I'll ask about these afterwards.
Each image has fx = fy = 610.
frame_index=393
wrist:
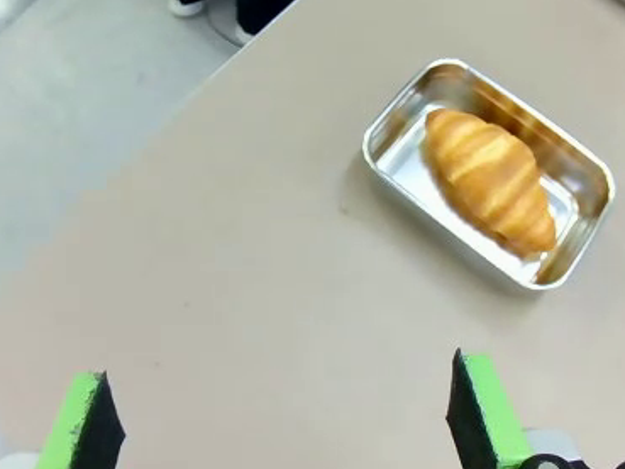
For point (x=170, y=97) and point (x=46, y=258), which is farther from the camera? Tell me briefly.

point (x=170, y=97)

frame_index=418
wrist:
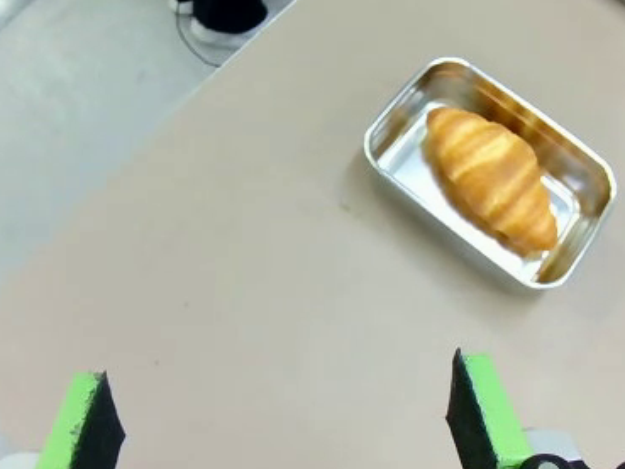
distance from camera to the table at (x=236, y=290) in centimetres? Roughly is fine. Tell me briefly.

Roughly 47 cm.

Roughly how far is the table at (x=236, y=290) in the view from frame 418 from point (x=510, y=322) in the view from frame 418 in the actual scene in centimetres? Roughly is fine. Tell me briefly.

My estimate is 22 cm.

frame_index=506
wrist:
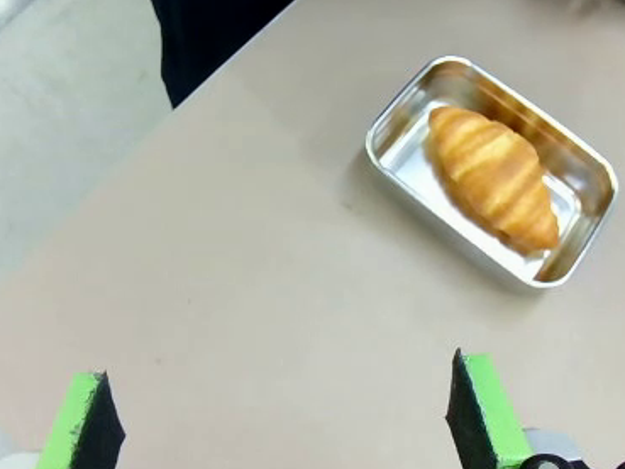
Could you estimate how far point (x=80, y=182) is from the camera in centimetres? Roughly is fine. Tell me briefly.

Approximately 148 cm.

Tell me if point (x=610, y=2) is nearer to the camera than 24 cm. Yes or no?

No

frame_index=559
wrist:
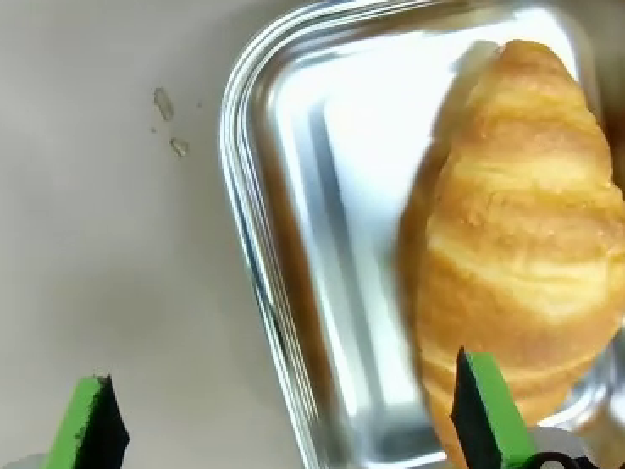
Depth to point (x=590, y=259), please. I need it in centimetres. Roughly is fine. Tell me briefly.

16 cm, roughly.

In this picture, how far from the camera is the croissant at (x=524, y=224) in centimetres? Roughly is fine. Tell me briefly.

About 16 cm.

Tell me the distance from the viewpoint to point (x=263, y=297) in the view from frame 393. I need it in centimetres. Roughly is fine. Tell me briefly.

I'd estimate 47 cm.

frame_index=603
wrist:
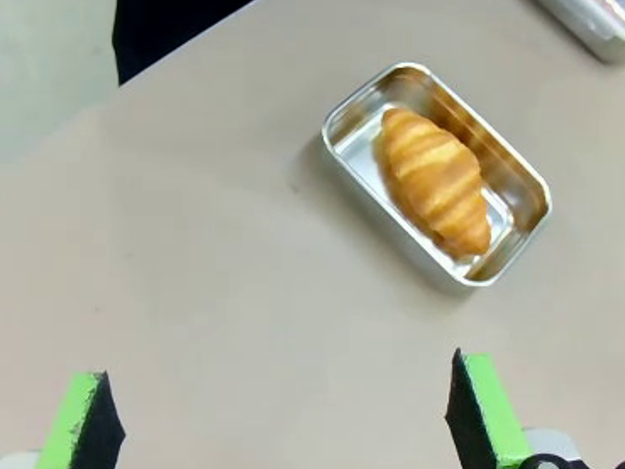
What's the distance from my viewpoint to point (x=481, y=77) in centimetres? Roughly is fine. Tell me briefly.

Its depth is about 60 cm.

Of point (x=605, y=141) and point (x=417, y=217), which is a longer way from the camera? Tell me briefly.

The farther one is point (x=605, y=141).

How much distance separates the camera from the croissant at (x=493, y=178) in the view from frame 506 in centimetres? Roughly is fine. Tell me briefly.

It's about 46 cm away.

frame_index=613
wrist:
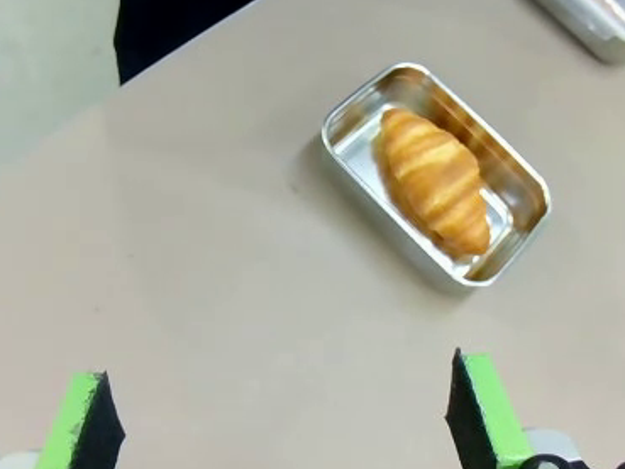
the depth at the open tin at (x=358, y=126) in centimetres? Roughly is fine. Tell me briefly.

I'd estimate 54 cm.

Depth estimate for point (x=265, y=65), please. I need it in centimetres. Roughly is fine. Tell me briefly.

Point (x=265, y=65) sits about 55 cm away.

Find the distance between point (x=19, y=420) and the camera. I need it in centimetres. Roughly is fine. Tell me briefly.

The camera is 41 cm from point (x=19, y=420).

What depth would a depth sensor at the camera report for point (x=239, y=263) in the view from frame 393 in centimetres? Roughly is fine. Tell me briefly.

Point (x=239, y=263) in the view from frame 393 sits about 48 cm away.

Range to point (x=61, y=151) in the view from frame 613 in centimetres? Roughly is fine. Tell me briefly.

Estimated at 48 cm.

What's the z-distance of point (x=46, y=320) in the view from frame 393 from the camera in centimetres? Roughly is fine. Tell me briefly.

Close to 46 cm.

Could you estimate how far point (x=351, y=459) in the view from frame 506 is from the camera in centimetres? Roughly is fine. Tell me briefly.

It's about 43 cm away.

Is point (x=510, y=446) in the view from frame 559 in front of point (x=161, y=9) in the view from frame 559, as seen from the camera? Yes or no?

Yes

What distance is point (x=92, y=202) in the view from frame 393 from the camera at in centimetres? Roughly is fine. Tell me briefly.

About 49 cm.

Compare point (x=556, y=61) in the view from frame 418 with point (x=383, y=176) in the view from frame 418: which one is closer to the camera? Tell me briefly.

Point (x=383, y=176) in the view from frame 418 is closest.

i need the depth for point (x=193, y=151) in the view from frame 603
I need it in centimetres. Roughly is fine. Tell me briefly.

Looks like 51 cm.

